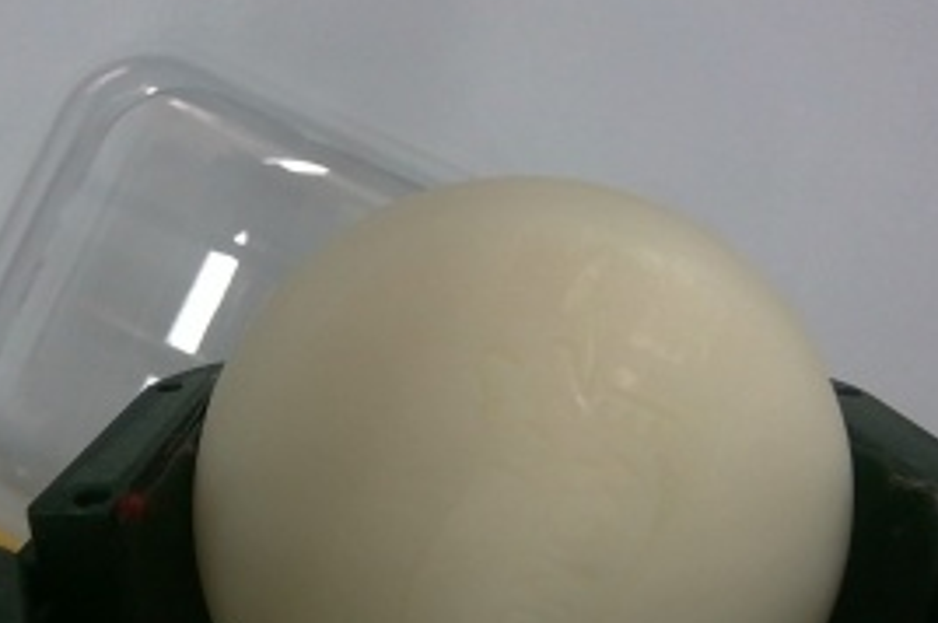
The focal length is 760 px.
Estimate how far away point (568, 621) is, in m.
0.067
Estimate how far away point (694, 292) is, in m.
0.069
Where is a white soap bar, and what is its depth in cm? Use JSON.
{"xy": [523, 488], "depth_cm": 6.6}
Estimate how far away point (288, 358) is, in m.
0.072
